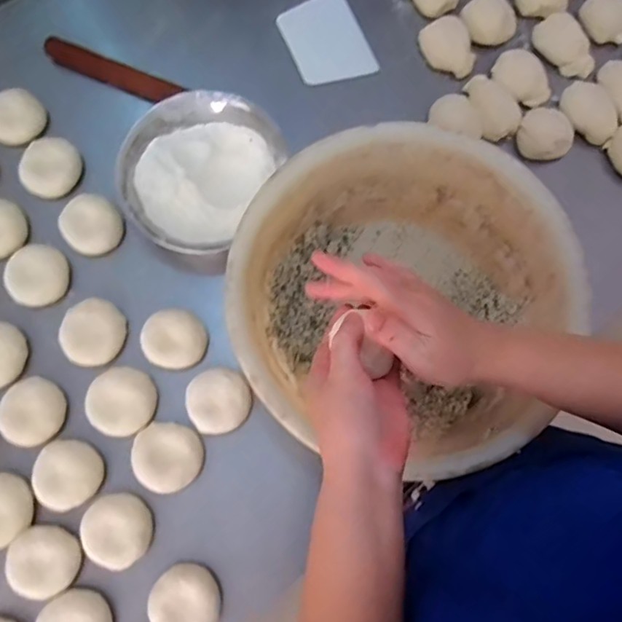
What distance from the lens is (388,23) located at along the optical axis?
0.701 metres

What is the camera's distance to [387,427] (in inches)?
14.75

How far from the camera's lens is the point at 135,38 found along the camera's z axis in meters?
0.758

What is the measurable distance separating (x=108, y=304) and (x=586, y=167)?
59.7 cm

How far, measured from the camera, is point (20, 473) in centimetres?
57.6

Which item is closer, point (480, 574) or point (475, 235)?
point (480, 574)

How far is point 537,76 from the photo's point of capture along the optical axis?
2.189 ft

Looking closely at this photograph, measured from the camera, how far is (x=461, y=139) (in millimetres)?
531

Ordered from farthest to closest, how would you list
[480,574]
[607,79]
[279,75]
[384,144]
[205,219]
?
[279,75], [607,79], [205,219], [384,144], [480,574]

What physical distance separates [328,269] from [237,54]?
0.510 meters

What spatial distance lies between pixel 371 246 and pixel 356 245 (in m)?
0.018

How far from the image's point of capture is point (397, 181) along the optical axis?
1.941 ft

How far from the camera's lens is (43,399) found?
1.868ft

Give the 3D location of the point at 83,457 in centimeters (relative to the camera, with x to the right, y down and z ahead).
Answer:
(-23.5, 15.1, 55.6)

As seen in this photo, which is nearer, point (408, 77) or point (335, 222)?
point (335, 222)

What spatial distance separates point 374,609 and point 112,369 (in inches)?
14.84

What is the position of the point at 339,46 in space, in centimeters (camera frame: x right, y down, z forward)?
(3.7, -34.2, 69.4)

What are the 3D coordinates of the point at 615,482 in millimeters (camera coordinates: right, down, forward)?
(166, 94, 294)

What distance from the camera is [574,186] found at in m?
0.678

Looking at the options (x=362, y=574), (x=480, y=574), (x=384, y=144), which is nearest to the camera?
(x=480, y=574)

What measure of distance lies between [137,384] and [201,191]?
0.226 metres

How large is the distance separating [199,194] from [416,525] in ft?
1.357

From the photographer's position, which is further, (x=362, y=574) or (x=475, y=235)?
(x=475, y=235)
